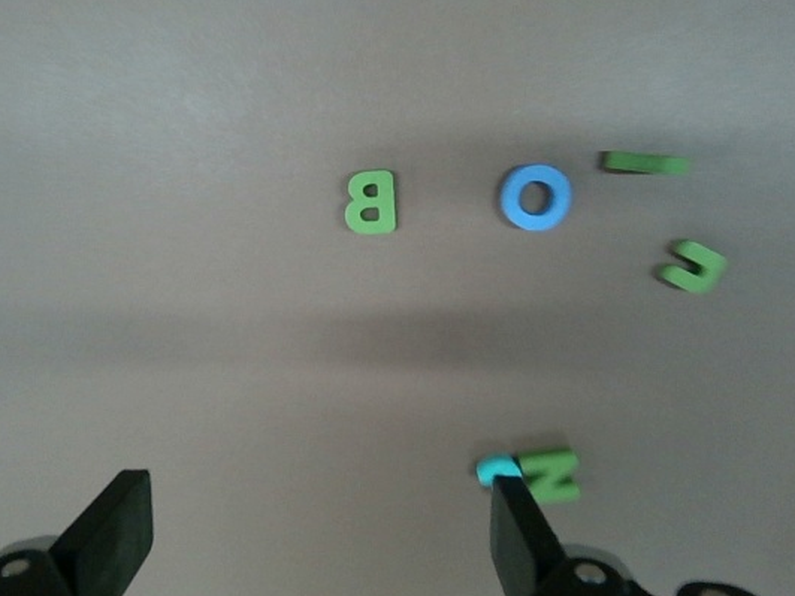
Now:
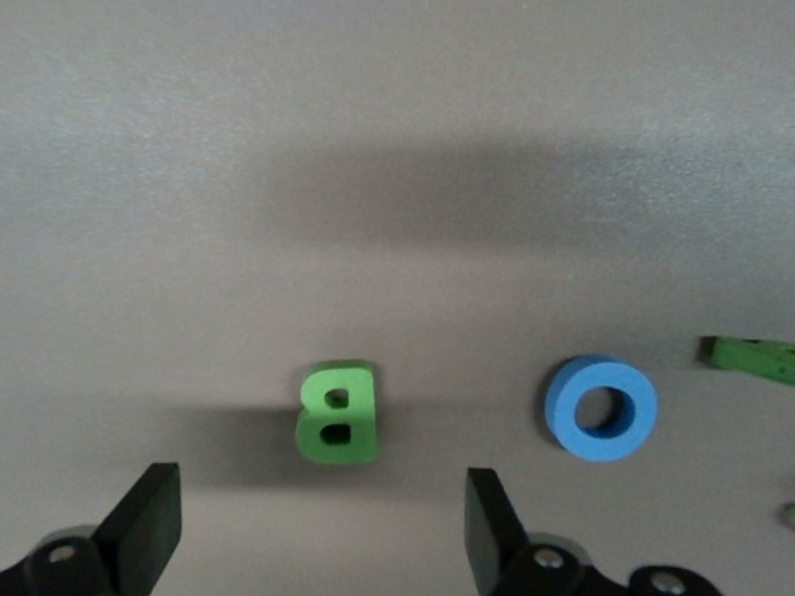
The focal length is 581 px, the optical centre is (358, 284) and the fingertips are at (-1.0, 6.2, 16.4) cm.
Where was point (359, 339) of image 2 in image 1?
[384, 155]
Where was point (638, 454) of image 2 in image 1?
[560, 226]
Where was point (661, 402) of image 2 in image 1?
[575, 194]
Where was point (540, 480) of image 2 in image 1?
[497, 247]
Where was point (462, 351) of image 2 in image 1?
[448, 162]
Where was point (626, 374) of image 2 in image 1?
[551, 173]
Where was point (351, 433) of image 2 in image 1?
[379, 213]
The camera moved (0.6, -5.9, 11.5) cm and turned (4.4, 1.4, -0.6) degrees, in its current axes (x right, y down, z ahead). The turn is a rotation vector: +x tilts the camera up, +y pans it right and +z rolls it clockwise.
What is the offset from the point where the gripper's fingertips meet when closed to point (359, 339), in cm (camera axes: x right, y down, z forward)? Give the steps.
Same point in image 1: (384, 155)
Lens distortion: small
Corrected for the turn = (384, 155) rotated by (-4.4, -1.4, 0.6) degrees = (371, 201)
Shift in y = 201 - 339 = -138 px
Pixels from centre = 201 - 284 = -83 px
Depth = (focal length · move down - pixels from centre · move ahead) / shift = (581 · (-5.9) - (-83) · 11.5) / (-138) = (-3427.9 - (-954.5)) / (-138) = -2473.4 / (-138) = 17.9 cm
Right of the camera = (x - centre x) · depth / focal length = (359 - 358) · 17.9 / 581 = 0.0 cm
Down from the camera = (y - centre y) · depth / focal length = (339 - 284) · 17.9 / 581 = 1.7 cm
Offset = (right, down, depth) - fingertips = (0.0, 1.7, 17.9) - (-1.0, 6.2, 16.4) = (1.0, -4.5, 1.5) cm
Would closing now pinch that exact spot? no
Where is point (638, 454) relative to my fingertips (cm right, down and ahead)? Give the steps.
Same point in image 1: (560, 226)
Lens distortion: small
Corrected for the turn = (560, 226) rotated by (-4.4, -1.4, 0.6) degrees = (544, 273)
Shift in y = 273 - 454 = -181 px
Pixels from centre = 273 - 284 = -11 px
Depth = (focal length · move down - pixels from centre · move ahead) / shift = (581 · (-5.9) - (-11) · 11.5) / (-181) = (-3427.9 - (-126.5)) / (-181) = -3301.4 / (-181) = 18.2 cm
Right of the camera = (x - centre x) · depth / focal length = (638 - 358) · 18.2 / 581 = 8.8 cm
Down from the camera = (y - centre y) · depth / focal length = (454 - 284) · 18.2 / 581 = 5.3 cm
Offset = (right, down, depth) - fingertips = (8.8, 5.3, 18.2) - (-1.0, 6.2, 16.4) = (9.8, -0.9, 1.8) cm
Would closing now pinch that exact spot? no
